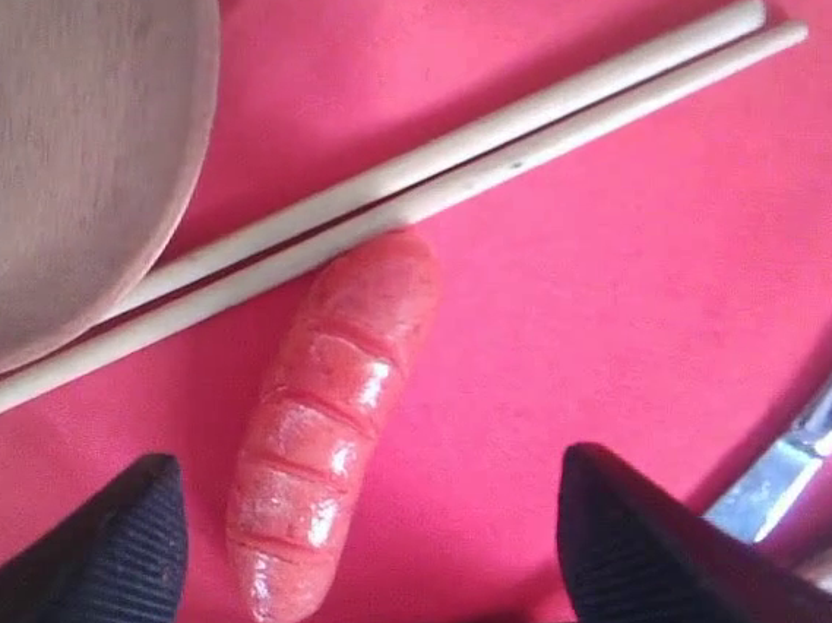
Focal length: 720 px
Before I do anything, I need to know how wide the sausage is. Use cm. -> 2.7 centimeters
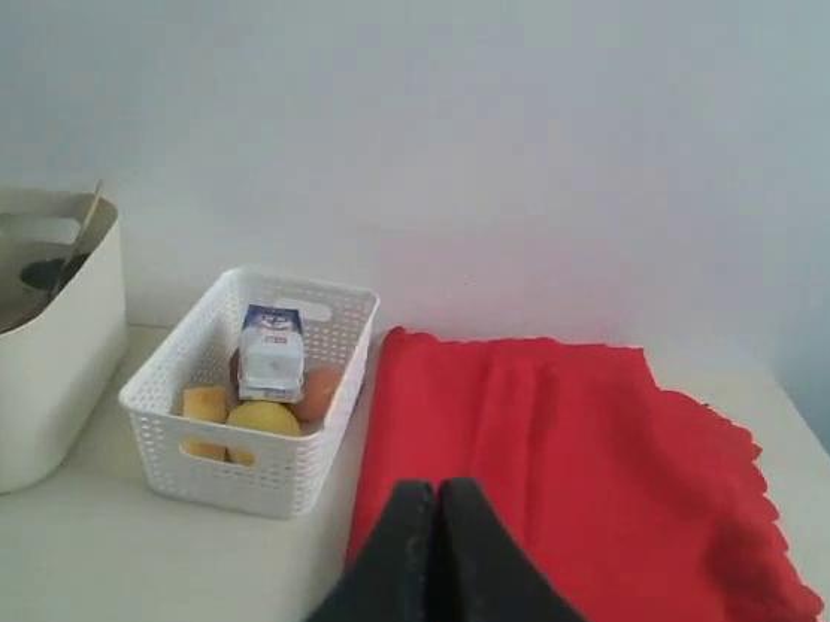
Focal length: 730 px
Before I do anything, I need to know how wide the milk carton is. Use cm. -> 5.4 centimeters
